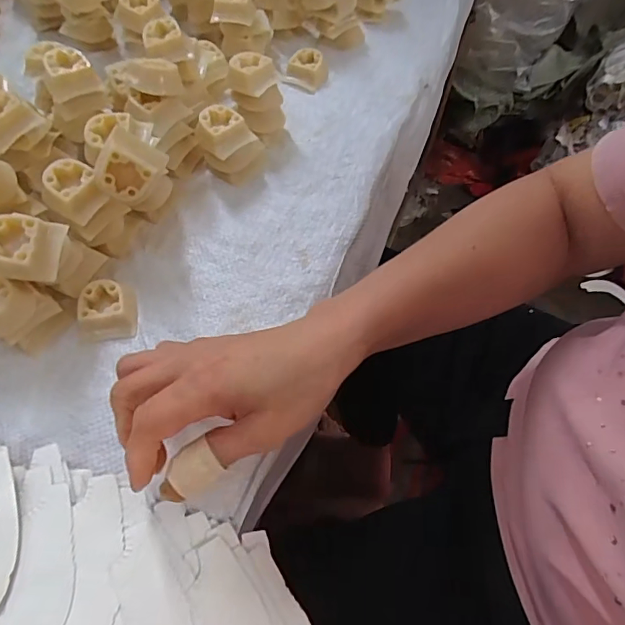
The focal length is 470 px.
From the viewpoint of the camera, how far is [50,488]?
0.853 ft

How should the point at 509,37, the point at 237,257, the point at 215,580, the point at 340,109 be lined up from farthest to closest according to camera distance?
1. the point at 509,37
2. the point at 340,109
3. the point at 237,257
4. the point at 215,580

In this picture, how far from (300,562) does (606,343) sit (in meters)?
0.388

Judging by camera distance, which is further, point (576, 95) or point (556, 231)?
point (576, 95)

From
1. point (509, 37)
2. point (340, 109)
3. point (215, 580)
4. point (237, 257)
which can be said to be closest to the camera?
point (215, 580)

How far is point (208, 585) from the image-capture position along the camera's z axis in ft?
0.814

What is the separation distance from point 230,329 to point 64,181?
0.154 m

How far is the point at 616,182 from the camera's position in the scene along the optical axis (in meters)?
0.260

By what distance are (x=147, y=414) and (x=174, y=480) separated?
0.036 m

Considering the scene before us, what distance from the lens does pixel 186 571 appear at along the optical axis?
25.0 centimetres

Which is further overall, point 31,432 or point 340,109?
point 340,109

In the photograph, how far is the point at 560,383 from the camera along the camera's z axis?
30.4 cm

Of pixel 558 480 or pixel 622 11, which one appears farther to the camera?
pixel 622 11

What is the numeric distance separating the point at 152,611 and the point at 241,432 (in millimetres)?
105

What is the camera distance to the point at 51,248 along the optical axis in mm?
290

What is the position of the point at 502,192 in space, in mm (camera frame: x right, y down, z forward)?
(124, -78, 309)

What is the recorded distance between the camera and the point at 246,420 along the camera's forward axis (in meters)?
0.226

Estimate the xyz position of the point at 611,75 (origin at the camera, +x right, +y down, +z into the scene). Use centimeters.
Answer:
(69.9, -55.4, 110.3)

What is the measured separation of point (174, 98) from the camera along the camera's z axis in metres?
0.362

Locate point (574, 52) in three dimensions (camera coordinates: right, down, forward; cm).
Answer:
(65.5, -65.1, 117.9)

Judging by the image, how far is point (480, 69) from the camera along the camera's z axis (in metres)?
1.136

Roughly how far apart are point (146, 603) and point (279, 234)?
0.839 feet

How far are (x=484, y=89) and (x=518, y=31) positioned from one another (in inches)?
5.56
